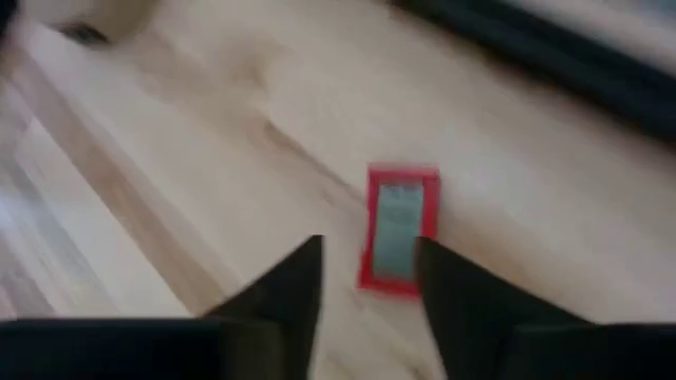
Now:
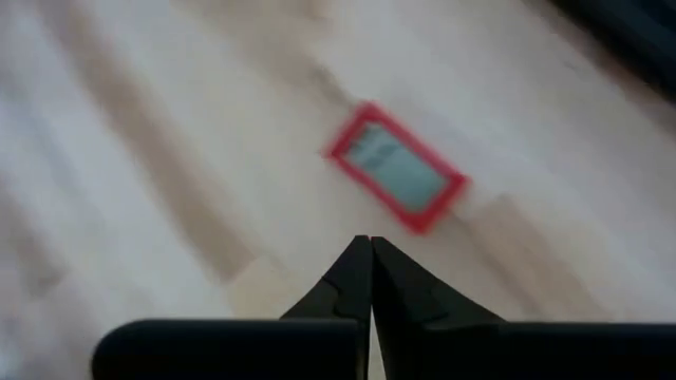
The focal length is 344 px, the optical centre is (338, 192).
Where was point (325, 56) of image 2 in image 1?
[272, 113]
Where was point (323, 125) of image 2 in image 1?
[279, 171]
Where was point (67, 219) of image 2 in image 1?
[76, 296]
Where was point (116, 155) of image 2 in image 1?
[113, 231]
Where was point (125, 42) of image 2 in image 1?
[113, 133]
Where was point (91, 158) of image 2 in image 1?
[93, 237]
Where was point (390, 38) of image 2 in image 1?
[321, 88]
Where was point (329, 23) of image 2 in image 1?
[271, 86]
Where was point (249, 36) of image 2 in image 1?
[210, 109]
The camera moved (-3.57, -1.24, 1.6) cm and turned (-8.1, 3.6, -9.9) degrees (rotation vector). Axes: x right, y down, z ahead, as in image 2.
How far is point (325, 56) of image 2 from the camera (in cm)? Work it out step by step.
In image 1: (272, 113)
Lens distortion: small
Without the rotation = (272, 113) rotated by (8.1, -3.6, 9.9) degrees = (266, 46)
Disparity in x = 266 - 325 = -59 px
Pixels from centre = 266 - 338 = -72 px
Depth = (focal length * move right - pixels from centre * move ahead) / disparity = (344 * (-3.57) - (-72) * 1.6) / (-59) = (-1228.08 - (-115.2)) / (-59) = -1112.88 / (-59) = 18.9 cm
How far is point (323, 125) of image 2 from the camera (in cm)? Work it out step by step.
In image 1: (279, 171)
Lens distortion: small
Without the rotation = (279, 171) rotated by (8.1, -3.6, 9.9) degrees = (264, 109)
Disparity in x = 264 - 323 = -59 px
Pixels from centre = 264 - 338 = -74 px
Depth = (focal length * move right - pixels from centre * move ahead) / disparity = (344 * (-3.57) - (-74) * 1.6) / (-59) = (-1228.08 - (-118.4)) / (-59) = -1109.68 / (-59) = 18.8 cm
